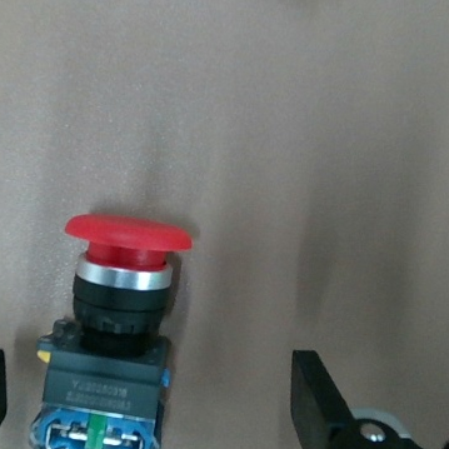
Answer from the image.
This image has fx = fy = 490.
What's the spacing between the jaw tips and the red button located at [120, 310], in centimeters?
3.0 cm
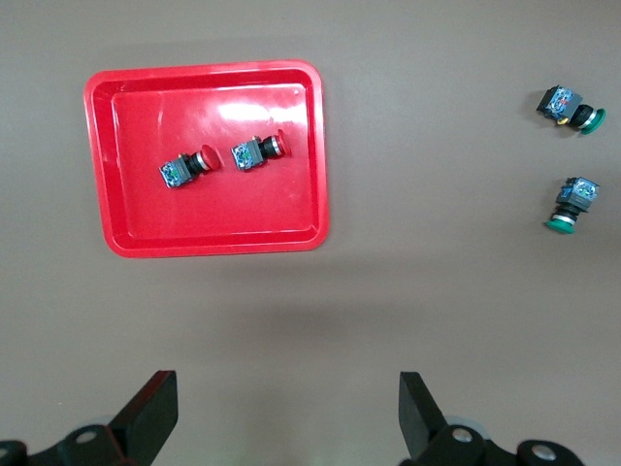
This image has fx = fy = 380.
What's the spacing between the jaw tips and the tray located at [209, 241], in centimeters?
44.0 cm
